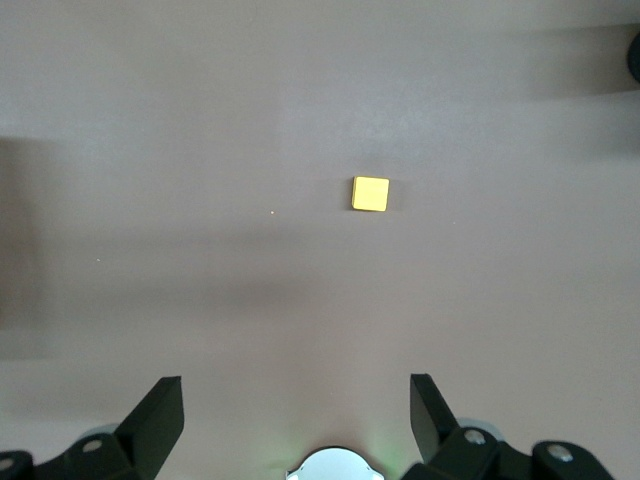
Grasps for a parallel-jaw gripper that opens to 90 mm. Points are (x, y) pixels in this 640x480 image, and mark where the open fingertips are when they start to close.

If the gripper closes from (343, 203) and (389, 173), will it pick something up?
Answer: Yes

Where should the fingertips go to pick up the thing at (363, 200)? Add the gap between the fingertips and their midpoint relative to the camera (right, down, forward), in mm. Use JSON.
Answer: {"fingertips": [[346, 192], [390, 194]], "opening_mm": 71, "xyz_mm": [74, -78, 622]}

